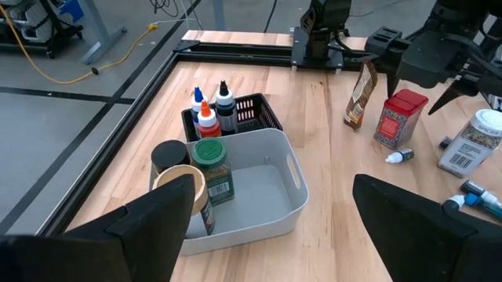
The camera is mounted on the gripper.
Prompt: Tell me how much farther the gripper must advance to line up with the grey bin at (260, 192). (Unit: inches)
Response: 10.0 in

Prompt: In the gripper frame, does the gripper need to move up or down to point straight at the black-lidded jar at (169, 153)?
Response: Down

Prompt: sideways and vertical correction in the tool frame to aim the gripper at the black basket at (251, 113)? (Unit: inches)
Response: Left: 0.6 in, then down: 2.4 in

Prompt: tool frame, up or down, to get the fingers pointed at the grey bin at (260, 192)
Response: Down

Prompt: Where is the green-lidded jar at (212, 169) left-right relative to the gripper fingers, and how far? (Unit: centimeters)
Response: Left: 6.2 cm

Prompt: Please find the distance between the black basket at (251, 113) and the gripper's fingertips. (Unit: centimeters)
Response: 40.0 cm

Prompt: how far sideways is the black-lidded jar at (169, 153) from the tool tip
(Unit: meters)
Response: Left: 0.113 m

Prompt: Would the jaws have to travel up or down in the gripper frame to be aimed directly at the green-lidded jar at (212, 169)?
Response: Down

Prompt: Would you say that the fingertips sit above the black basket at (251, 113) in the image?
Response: No

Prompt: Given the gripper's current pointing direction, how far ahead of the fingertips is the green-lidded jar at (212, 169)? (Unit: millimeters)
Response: 190 mm

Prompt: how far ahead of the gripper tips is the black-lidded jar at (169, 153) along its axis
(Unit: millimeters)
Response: 188 mm

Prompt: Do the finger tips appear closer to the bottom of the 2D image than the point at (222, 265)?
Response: No

